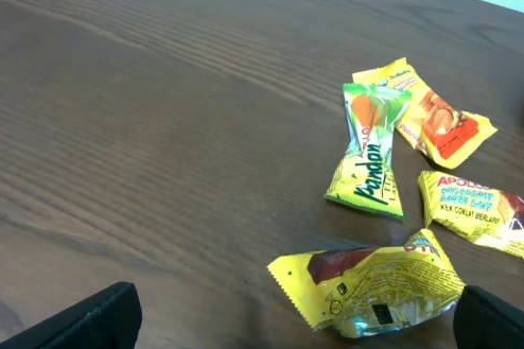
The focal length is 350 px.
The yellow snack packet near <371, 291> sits ten centimetres from the gripper's fingertips.
